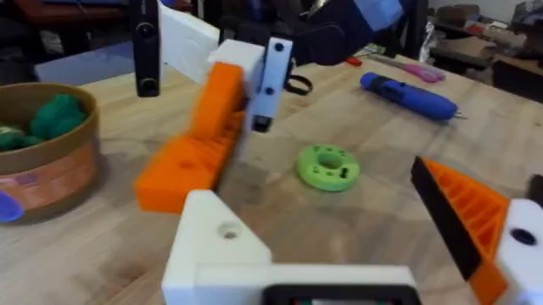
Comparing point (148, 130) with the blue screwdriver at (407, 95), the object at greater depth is the blue screwdriver at (407, 95).
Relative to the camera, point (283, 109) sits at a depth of 0.587 m.
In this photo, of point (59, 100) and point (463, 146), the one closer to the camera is point (59, 100).
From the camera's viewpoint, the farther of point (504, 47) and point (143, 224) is point (504, 47).
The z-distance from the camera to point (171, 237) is 0.332 m.
